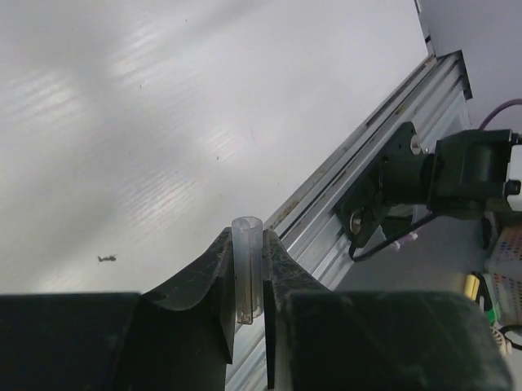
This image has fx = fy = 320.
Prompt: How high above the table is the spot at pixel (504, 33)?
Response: 75 millimetres.

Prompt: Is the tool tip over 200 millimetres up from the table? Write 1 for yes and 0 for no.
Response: 0.

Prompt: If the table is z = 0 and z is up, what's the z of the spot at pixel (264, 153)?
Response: 0 millimetres.

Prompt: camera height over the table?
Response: 236 millimetres.

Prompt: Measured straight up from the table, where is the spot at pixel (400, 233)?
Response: 15 millimetres.

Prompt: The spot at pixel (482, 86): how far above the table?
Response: 32 millimetres.

